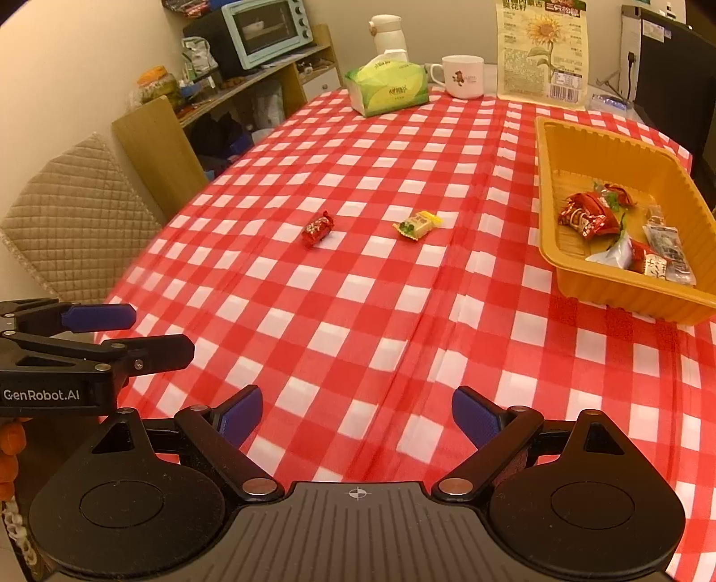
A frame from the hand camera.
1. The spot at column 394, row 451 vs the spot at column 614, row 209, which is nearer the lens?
the spot at column 394, row 451
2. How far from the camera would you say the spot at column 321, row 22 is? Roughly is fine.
109 cm
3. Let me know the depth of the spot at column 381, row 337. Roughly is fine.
27 cm
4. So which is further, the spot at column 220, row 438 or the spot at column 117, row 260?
the spot at column 117, row 260
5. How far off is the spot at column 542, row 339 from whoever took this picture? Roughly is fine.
24 cm
